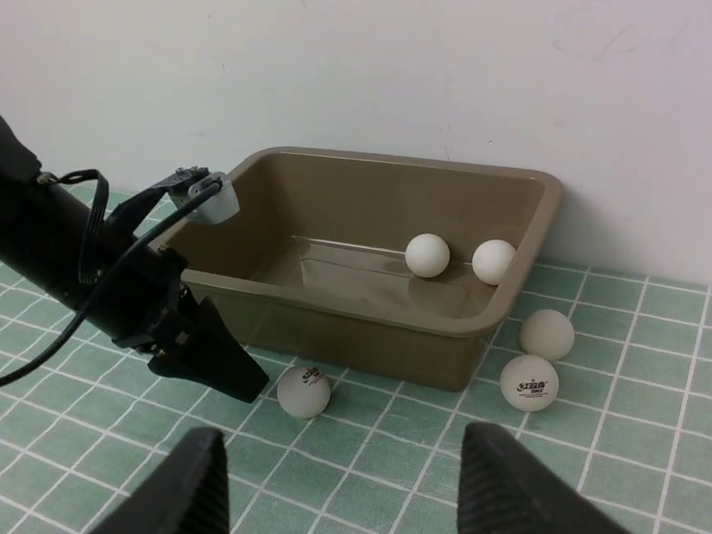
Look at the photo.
Input: The box at (351, 305) — depth in millimetres?
Output: 516 millimeters
Input: How far off is the surface at (539, 126) from whoever took this picture in millimetres?
Output: 616 millimeters
Input: Give the depth of the surface at (85, 390) relative to the camera. [millimetres]
Output: 606 millimeters
Input: How much distance lies between the box at (351, 305) and the surface at (85, 390), point to point in millimetres?
Output: 254 millimeters
Input: Distance from camera: which is greater, the surface at (289, 331) or the surface at (295, 254)?
Output: The surface at (295, 254)
Input: How far away from the viewer does the surface at (125, 446) sit in millimetres?
Output: 547 millimeters
Input: From this vantage point, how far off is the surface at (437, 166) in millimetres?
Output: 659 millimeters
